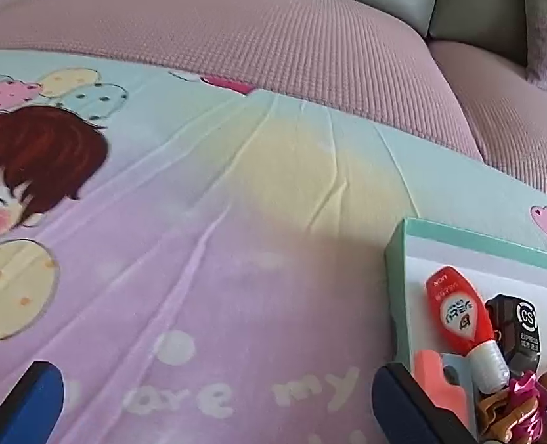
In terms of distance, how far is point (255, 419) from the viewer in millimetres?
164

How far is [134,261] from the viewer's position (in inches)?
8.09

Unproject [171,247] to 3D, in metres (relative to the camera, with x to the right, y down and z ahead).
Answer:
(-0.056, 0.014, 0.216)

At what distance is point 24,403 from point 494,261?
0.881ft

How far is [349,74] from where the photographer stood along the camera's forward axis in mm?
440

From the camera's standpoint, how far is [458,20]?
0.773 metres

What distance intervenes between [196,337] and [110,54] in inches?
13.81

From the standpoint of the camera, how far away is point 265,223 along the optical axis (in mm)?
242

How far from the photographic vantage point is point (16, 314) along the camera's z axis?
169 mm

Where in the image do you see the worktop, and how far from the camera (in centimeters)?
[152,264], 20.7 centimeters

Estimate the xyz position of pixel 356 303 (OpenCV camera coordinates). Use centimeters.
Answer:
(4.7, 4.4, 21.7)

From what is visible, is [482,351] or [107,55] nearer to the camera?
[482,351]

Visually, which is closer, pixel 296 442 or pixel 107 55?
pixel 296 442

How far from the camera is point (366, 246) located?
0.246 m

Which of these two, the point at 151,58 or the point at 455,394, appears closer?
the point at 455,394

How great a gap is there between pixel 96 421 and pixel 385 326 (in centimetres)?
15.5

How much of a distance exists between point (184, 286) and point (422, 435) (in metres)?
0.147

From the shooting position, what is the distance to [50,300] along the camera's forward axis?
0.588 ft
